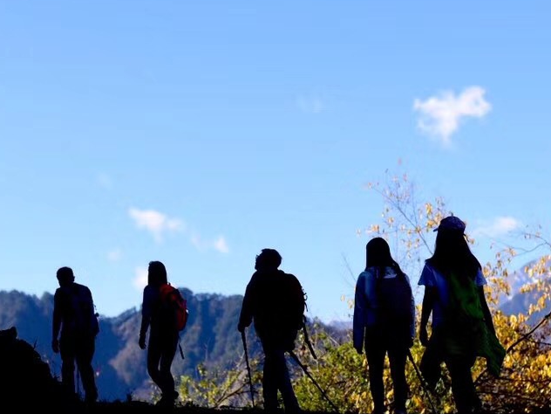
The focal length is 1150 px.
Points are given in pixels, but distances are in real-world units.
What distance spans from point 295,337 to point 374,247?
250 cm

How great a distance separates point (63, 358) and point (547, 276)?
825 inches

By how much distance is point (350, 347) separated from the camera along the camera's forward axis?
3999 centimetres

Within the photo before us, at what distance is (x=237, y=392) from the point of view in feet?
108

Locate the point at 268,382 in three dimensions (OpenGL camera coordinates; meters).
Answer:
(-0.08, -2.33, -15.38)

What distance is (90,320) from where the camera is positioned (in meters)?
18.1

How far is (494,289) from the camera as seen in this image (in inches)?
1694

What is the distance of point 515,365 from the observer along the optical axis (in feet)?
119

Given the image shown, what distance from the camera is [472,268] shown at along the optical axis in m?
12.2

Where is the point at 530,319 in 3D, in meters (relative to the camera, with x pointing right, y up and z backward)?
(9.29, -4.09, -41.26)

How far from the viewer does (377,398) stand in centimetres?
1409

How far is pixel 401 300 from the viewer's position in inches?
516

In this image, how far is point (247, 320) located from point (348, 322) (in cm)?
3577

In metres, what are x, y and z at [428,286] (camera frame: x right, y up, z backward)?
(1.61, -0.84, -12.01)

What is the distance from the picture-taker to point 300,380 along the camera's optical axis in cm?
3797
